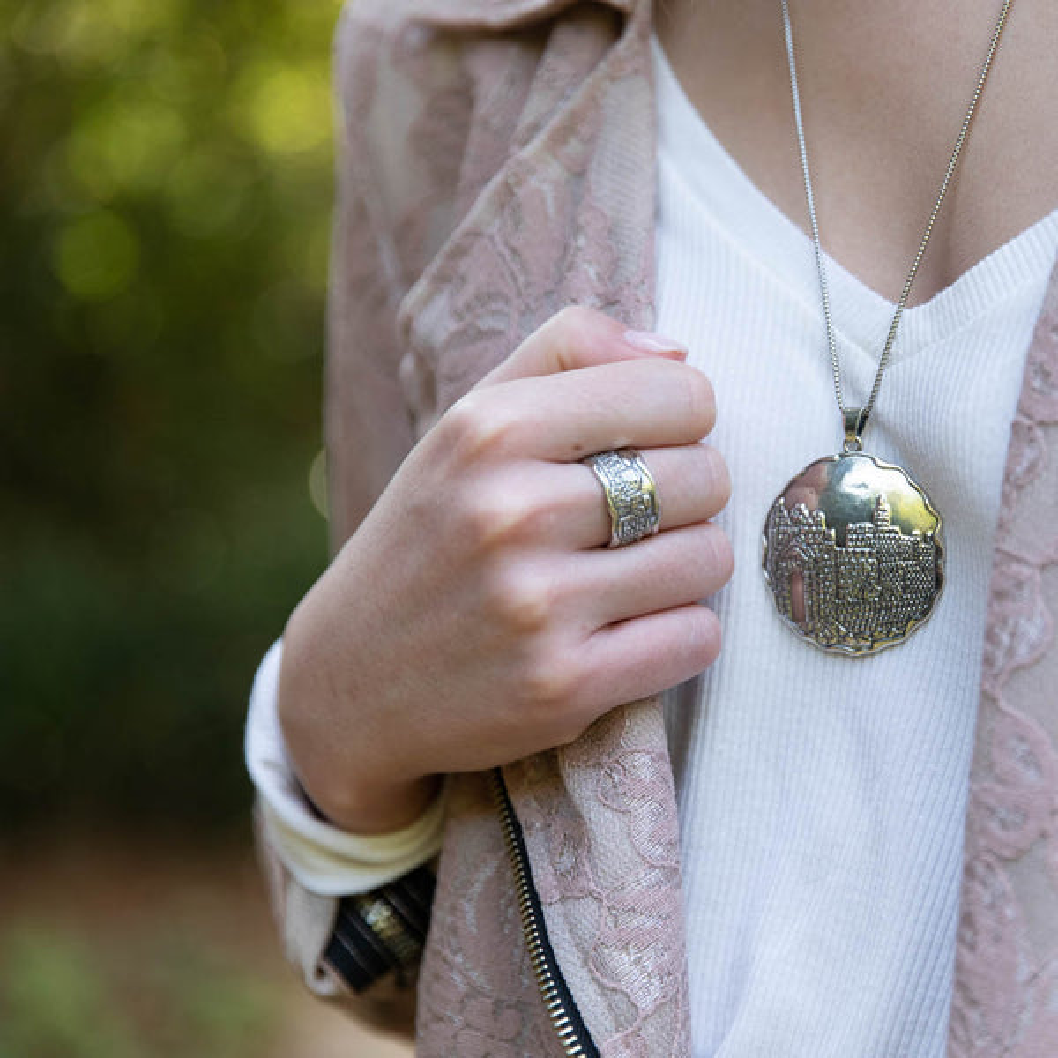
In camera coordinates, the wide band ring located at <626, 494> has a depth of 444mm.
Looking through the camera, the white cuff located at <311, 833> is about 516mm away.
The white cuff located at <311, 833> lies at a distance from the round pendant located at <854, 554> of about 157mm.
